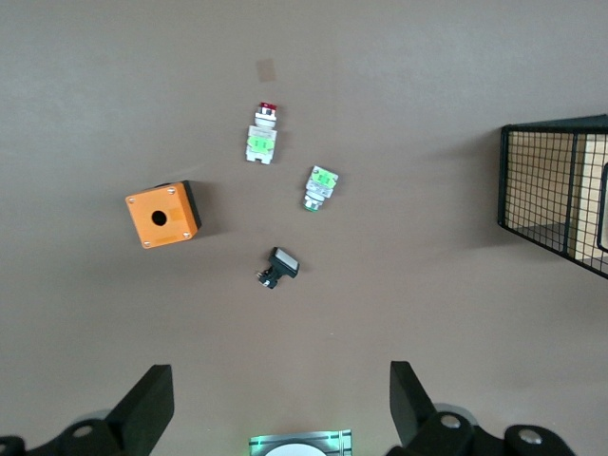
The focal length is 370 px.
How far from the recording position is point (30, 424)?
0.67m

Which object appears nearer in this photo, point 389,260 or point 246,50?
point 246,50

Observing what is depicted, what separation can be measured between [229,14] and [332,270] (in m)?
0.40

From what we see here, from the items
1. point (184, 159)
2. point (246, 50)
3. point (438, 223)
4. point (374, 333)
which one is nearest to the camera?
point (246, 50)

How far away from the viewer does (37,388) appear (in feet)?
2.13

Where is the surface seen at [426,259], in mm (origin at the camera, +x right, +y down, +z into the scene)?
(195, 45, 604)

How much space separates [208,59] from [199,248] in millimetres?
279

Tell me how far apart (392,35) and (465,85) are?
0.13m

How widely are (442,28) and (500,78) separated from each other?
11.1 cm

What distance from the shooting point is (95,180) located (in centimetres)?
55.0

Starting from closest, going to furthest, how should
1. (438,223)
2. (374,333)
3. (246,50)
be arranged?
(246,50) < (438,223) < (374,333)

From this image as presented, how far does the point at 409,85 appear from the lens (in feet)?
1.73

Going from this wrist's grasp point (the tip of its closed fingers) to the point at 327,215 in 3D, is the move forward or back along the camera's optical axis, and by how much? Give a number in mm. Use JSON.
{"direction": "forward", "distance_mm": 413}

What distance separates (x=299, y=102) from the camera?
52.8 centimetres

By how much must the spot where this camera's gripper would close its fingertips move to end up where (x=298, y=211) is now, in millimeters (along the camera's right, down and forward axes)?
(-2, -95, 410)

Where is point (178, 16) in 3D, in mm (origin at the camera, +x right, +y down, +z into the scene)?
(-174, -291, 492)

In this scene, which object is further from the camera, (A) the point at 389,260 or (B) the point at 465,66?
(A) the point at 389,260

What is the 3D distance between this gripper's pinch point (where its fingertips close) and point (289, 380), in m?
0.54

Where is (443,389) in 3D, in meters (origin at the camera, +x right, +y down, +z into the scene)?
(0.253, 0.293, 0.679)

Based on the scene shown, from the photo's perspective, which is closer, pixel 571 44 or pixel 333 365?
pixel 571 44

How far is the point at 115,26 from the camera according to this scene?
0.49 m

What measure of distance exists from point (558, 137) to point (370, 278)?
0.32 metres

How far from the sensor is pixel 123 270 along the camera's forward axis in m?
0.59

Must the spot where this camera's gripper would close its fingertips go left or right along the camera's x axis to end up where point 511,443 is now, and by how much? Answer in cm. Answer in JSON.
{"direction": "right", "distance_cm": 6.4}

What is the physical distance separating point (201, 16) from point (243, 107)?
0.421ft

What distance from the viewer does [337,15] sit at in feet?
1.63

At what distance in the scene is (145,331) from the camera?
625 millimetres
